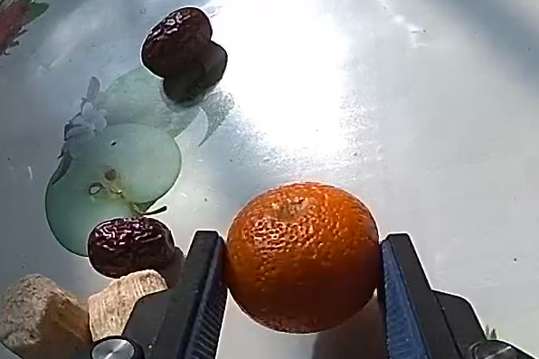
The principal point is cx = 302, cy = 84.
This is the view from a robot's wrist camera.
[request] Determine the 3D coordinates of the mandarin in the camera frame, defined as x right, y down, z forward, and express them in inches.
[reply] (0.1, 1.2, 4.3)
[request] Where in 3D space is the red date, relative to the camera? Use the camera axes x right, y down, z forward and give the answer in inches.
[reply] (-1.9, 1.7, 6.1)
